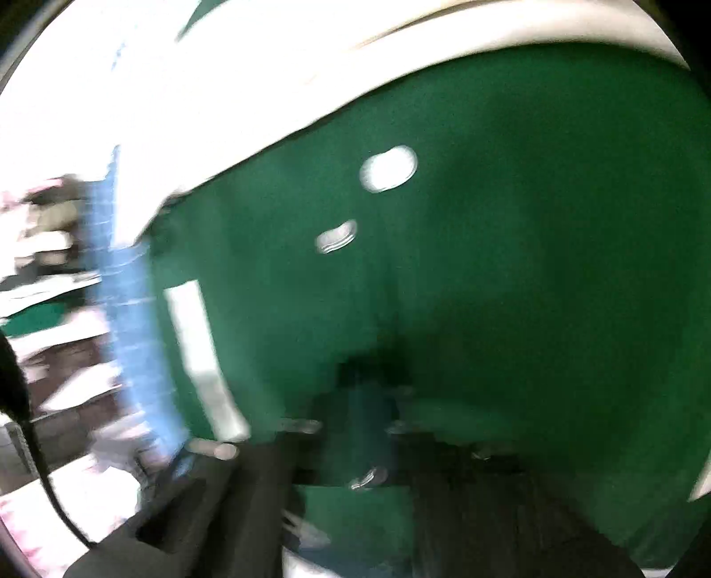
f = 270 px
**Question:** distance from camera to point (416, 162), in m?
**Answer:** About 0.082 m

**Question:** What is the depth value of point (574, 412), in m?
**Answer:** About 0.074 m

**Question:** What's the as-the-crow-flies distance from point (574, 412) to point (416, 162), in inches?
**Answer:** About 4.4 in

